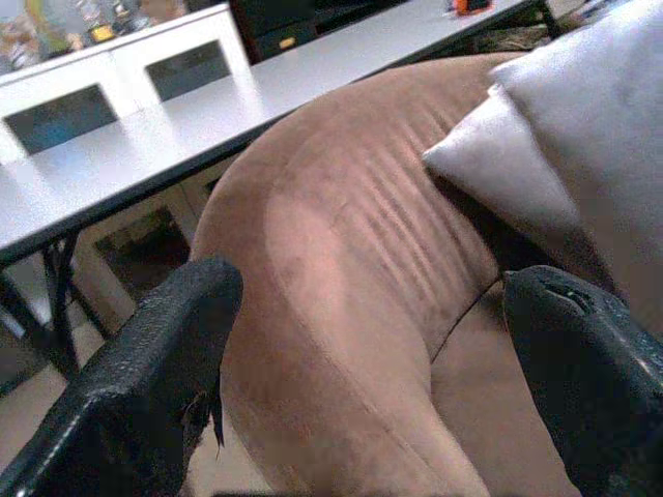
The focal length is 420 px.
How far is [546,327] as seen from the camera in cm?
8.3

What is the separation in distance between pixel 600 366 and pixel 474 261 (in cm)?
58.6

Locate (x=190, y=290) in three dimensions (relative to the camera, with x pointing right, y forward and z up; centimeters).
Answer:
(-2.7, 7.7, -0.8)

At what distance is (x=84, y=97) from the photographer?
1.042 metres

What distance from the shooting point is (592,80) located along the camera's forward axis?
0.322m

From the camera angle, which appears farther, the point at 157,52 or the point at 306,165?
the point at 157,52

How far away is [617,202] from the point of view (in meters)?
0.328

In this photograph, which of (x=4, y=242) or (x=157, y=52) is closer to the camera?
(x=4, y=242)

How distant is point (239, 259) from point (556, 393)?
350 millimetres

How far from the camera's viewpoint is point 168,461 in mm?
68

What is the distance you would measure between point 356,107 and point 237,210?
0.259m

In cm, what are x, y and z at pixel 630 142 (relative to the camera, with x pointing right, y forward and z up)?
(21.9, 31.2, 7.9)

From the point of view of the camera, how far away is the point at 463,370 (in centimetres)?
57.5

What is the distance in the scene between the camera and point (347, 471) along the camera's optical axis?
284mm

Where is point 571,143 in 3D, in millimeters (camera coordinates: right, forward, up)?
(188, 336, 84)

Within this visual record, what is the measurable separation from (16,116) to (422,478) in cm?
115.3

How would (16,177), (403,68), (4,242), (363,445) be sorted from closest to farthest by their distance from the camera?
(363,445) < (4,242) < (403,68) < (16,177)

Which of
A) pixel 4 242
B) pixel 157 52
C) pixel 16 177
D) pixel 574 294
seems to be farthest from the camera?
pixel 157 52

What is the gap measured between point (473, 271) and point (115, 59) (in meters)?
1.007

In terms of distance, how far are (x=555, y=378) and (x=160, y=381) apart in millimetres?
72

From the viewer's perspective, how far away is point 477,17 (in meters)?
0.902

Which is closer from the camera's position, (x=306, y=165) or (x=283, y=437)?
(x=283, y=437)

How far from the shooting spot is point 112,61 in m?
1.049
